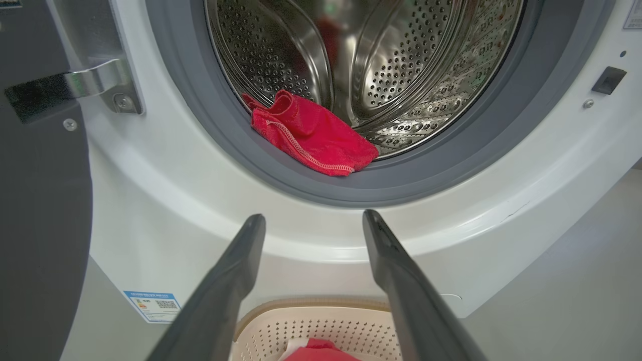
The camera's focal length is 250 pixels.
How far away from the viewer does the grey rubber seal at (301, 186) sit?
approx. 24.9 centimeters

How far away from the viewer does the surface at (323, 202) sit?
approx. 26.4 centimeters

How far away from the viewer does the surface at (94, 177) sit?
approx. 19.6 centimeters

